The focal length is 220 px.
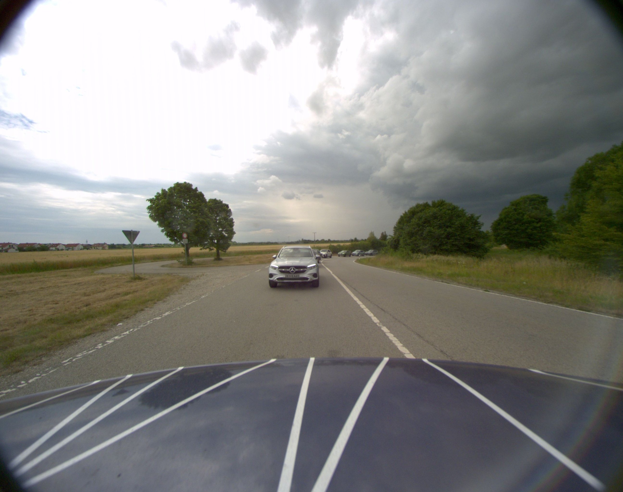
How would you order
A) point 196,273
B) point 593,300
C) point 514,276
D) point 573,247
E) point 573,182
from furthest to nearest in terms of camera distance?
point 573,182
point 196,273
point 514,276
point 573,247
point 593,300

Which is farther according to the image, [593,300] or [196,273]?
[196,273]

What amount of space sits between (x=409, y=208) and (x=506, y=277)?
27.7 meters

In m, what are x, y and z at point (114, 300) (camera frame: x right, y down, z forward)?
(-7.03, 1.84, 7.74)

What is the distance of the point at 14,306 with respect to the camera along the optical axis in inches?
290

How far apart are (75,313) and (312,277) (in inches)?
272

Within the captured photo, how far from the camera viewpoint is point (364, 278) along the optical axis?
38.3 ft

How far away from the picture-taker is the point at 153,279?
12811mm

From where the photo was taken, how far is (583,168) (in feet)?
57.1

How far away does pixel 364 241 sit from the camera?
74702 mm

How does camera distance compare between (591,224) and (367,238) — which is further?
(367,238)

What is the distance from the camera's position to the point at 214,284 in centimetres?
1062

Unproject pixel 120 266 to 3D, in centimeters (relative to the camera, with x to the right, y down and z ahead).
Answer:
(-2104, 195, 2397)

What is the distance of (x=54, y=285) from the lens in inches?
445

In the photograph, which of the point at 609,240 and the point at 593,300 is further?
the point at 609,240

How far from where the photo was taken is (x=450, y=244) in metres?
22.9

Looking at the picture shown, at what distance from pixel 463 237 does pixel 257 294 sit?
24.8 metres

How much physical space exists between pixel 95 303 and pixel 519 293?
14.4m

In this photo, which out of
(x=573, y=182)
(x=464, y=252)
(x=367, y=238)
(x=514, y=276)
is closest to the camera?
(x=514, y=276)

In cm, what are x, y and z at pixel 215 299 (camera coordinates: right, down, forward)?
(-316, 167, 713)

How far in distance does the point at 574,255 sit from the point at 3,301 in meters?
23.8

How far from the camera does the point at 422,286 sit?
30.2ft

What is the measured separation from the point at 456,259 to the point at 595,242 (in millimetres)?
9343
